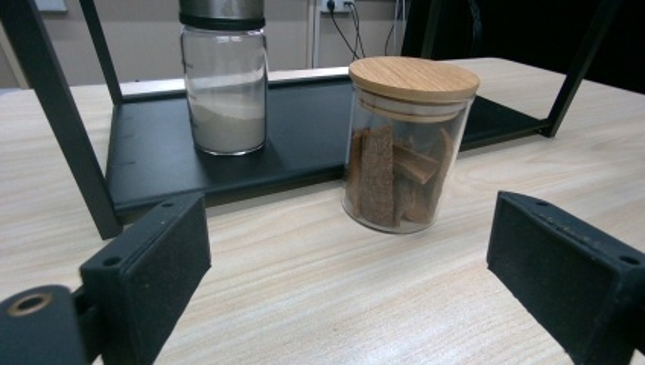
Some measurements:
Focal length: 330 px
the spot at (81, 254) camera range = 0.172 m.
distance from the spot at (437, 212) to the spot at (81, 254) = 0.201 m.
depth at the spot at (365, 332) = 0.143 m.
larger camera distance the spot at (379, 47) or the spot at (384, 266) = The spot at (379, 47).
sensor-to-spot at (473, 236) distance = 0.199 m.
Distance (the spot at (384, 266), the spot at (356, 207)) = 0.041 m.
range to the spot at (356, 207) = 0.202 m.
range to the spot at (437, 212) = 0.204 m.
